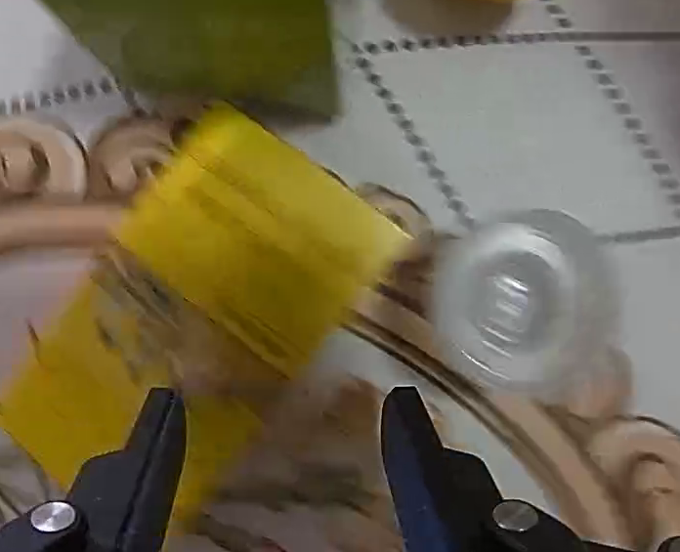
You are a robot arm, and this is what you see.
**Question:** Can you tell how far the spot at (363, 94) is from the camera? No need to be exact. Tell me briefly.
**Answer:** Close to 14 centimetres.

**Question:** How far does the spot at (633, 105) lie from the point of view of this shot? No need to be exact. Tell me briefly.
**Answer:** Close to 14 centimetres.

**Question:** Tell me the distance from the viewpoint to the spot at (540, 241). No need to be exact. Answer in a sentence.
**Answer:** That's 14 centimetres.

